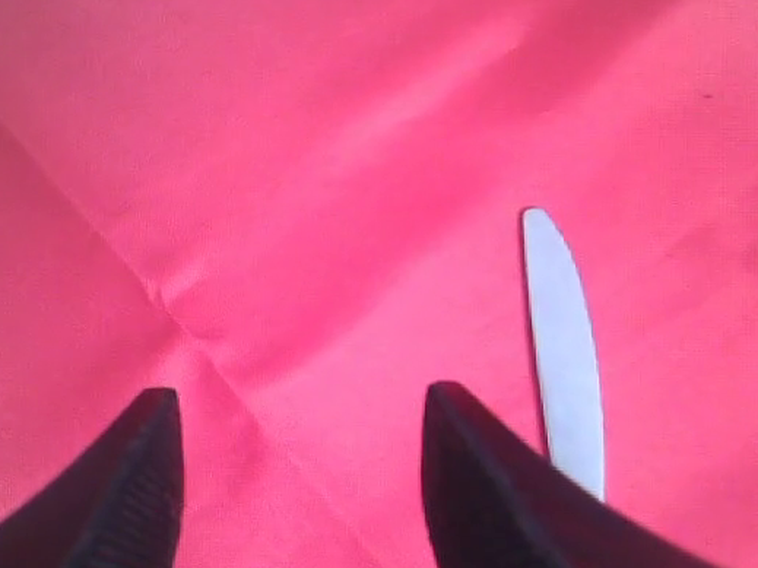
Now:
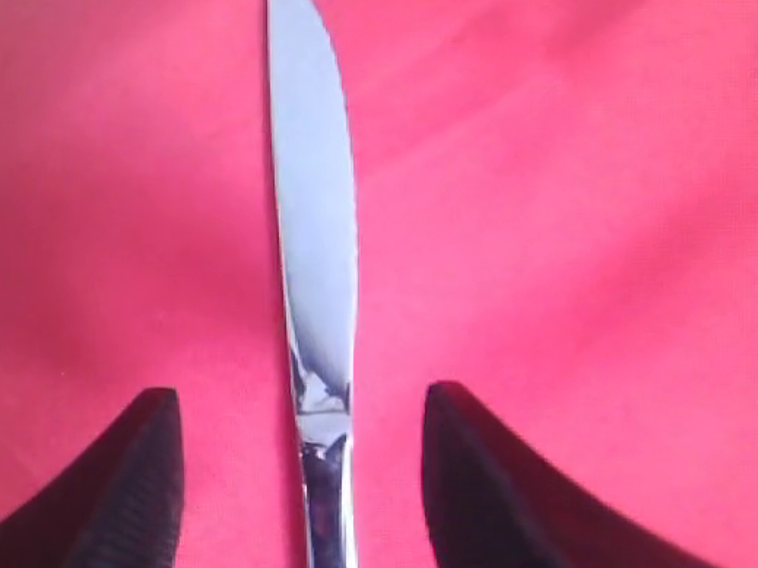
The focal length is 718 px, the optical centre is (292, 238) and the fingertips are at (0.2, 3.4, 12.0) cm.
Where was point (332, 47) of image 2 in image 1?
[573, 260]
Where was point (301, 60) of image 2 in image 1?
[551, 269]
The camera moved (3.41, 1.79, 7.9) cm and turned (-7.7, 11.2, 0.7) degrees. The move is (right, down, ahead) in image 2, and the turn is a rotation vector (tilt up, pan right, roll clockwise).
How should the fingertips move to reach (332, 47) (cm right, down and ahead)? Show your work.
In image 1: (573, 260)
Lens distortion: small
Corrected for the turn = (573, 260) rotated by (7.7, -11.2, -0.7) degrees = (421, 162)
Parallax in y = 162 - 47 = 115 px
Pixels from centre = 162 - 238 = -76 px
Depth = (focal length × move down - pixels from centre × move ahead) / parallax = (718 × 1.79 - (-76) × 7.9) / 115 = (1285.22 - (-600.4)) / 115 = 1885.62 / 115 = 16.4 cm
Right of the camera = (x - centre x) × depth / focal length = (332 - 292) × 16.4 / 718 = 0.9 cm
Down from the camera = (y - centre y) × depth / focal length = (47 - 238) × 16.4 / 718 = -4.4 cm
Offset = (right, down, depth) - fingertips = (0.9, -4.4, 16.4) - (0.2, 3.4, 12.0) = (0.7, -7.8, 4.4) cm
Would closing now pinch that exact spot? no
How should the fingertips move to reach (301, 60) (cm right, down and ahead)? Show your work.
In image 1: (551, 269)
Lens distortion: small
Corrected for the turn = (551, 269) rotated by (7.7, -11.2, -0.7) degrees = (401, 171)
Parallax in y = 171 - 60 = 111 px
Pixels from centre = 171 - 238 = -67 px
Depth = (focal length × move down - pixels from centre × move ahead) / parallax = (718 × 1.79 - (-67) × 7.9) / 111 = (1285.22 - (-529.3)) / 111 = 1814.52 / 111 = 16.3 cm
Right of the camera = (x - centre x) × depth / focal length = (301 - 292) × 16.3 / 718 = 0.2 cm
Down from the camera = (y - centre y) × depth / focal length = (60 - 238) × 16.3 / 718 = -4.0 cm
Offset = (right, down, depth) - fingertips = (0.2, -4.0, 16.3) - (0.2, 3.4, 12.0) = (0.0, -7.4, 4.3) cm
Would closing now pinch that exact spot? no
